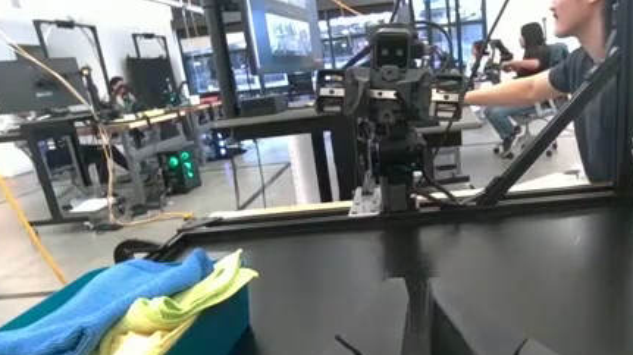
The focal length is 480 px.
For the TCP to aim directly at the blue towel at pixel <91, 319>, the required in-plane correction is 8 inches to the left and 5 inches down.
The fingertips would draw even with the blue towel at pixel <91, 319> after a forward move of 8 inches.
